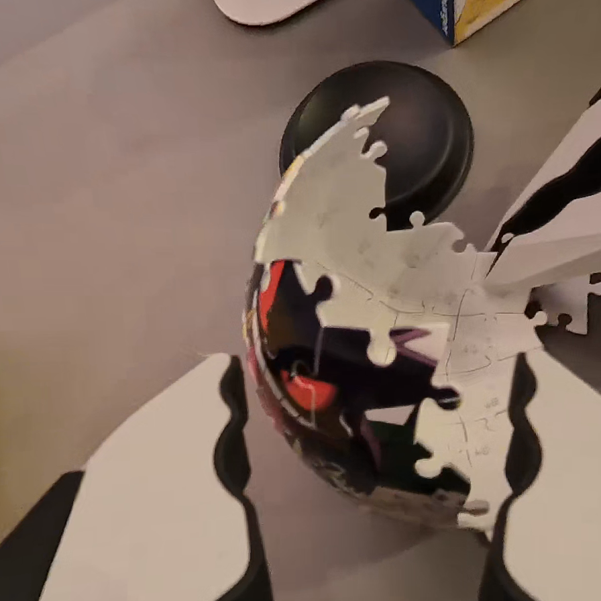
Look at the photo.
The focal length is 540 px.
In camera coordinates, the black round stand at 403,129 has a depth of 10 inches.
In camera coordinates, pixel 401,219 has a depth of 10 inches.
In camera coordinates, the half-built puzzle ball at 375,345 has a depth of 5 inches.
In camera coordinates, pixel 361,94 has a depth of 11 inches.
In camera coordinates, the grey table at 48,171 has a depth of 13 inches.
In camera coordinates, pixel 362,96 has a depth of 11 inches.
